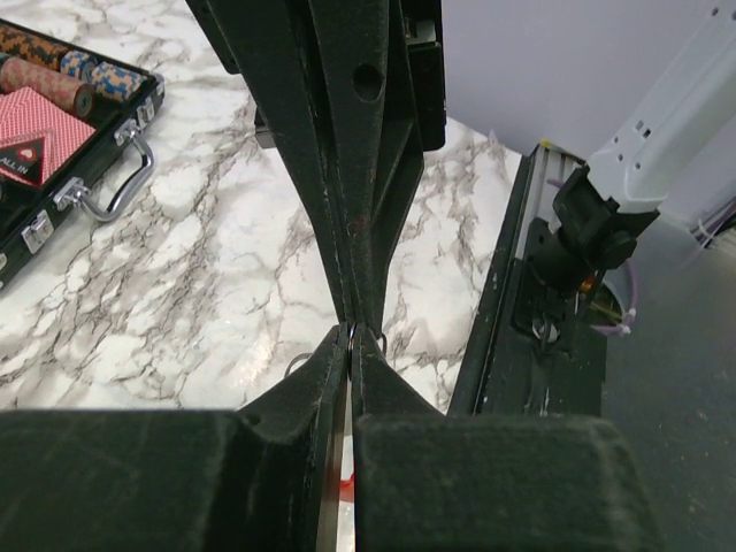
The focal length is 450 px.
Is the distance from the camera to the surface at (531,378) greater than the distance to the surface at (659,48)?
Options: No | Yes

No

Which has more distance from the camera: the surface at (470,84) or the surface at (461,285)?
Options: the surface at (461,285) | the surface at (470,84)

the surface at (470,84)

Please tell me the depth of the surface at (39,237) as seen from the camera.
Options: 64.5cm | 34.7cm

34.7cm

